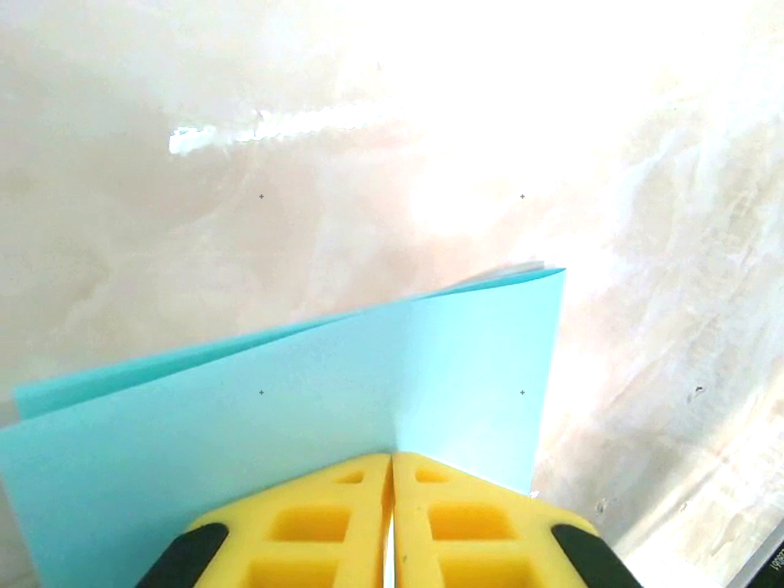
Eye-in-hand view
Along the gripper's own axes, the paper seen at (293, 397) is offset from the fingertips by 1.5 centimeters left, 2.5 centimeters up and 0.9 centimeters back.
